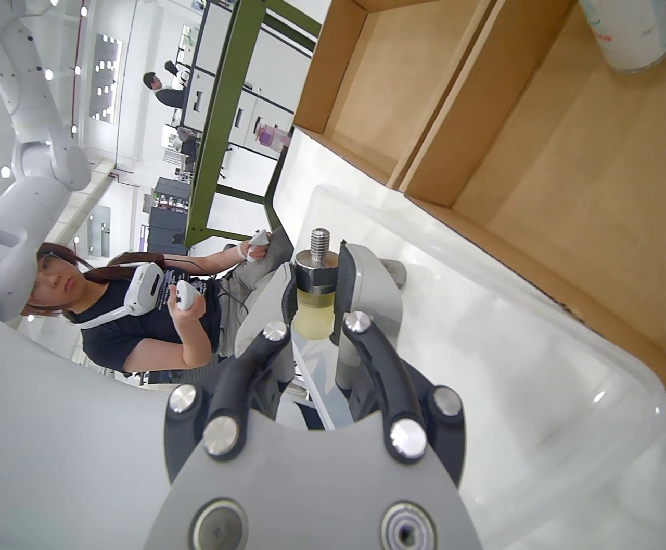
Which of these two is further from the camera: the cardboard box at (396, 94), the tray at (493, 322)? the cardboard box
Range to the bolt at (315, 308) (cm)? 13.1cm
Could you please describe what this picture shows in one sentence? A robotic gripper holds a small part with a threaded metal stud and a yellowish body, with a clear plastic bin and brown compartments beside it and a person holding controllers in the background.
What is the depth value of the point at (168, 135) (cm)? 521.7cm
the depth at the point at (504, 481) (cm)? 18.0cm
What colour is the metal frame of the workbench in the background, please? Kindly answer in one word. Green
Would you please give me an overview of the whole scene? The view looks along a grey and black gripper in a bright indoor workspace, and the image appears turned on its side. Brown box compartments and a clear plastic container are on the right, while a person in a dark T-shirt holds white handheld controllers on the left. Part of a white robot arm, a workbench and other people can be seen farther back.
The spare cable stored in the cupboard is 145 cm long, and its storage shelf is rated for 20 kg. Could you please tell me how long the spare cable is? The spare cable is 145 cm long.
